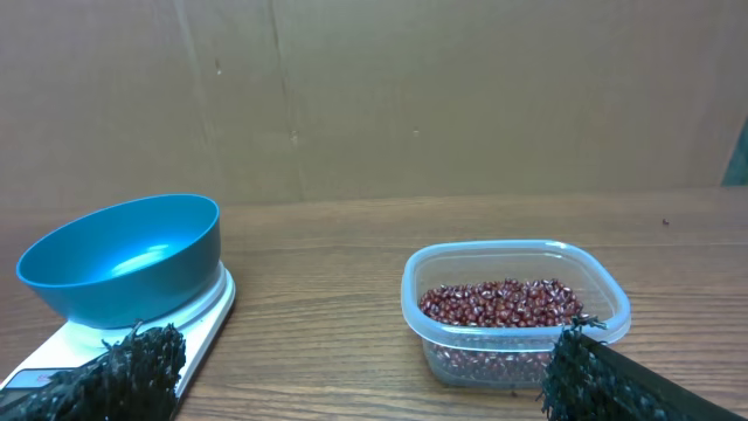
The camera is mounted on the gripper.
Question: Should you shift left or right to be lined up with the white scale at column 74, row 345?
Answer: Left.

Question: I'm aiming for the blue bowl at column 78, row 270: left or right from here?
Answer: Left.

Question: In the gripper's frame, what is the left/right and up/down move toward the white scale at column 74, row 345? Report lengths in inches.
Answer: Left 10.5 inches, down 7.1 inches.

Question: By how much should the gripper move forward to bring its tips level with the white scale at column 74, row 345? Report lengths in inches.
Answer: 7.2 inches.

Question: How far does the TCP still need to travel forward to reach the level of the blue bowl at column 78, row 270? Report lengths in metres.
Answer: 0.243 metres.

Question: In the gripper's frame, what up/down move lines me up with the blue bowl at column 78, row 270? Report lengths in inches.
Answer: Down 5.6 inches.

